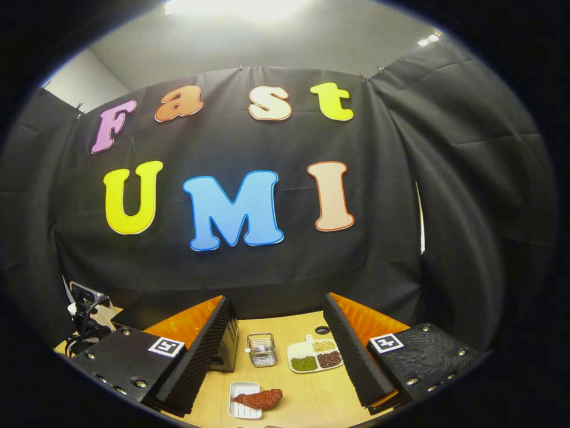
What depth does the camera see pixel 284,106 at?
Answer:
723 mm.
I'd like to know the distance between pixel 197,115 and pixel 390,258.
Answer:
1083 mm.
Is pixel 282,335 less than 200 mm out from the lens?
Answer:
No.
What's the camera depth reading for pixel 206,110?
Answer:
651 mm.
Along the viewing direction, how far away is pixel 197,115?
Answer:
642 mm.
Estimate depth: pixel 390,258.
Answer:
717 mm.
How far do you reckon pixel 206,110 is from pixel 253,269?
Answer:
772 mm.
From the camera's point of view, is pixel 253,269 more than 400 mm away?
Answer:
Yes.
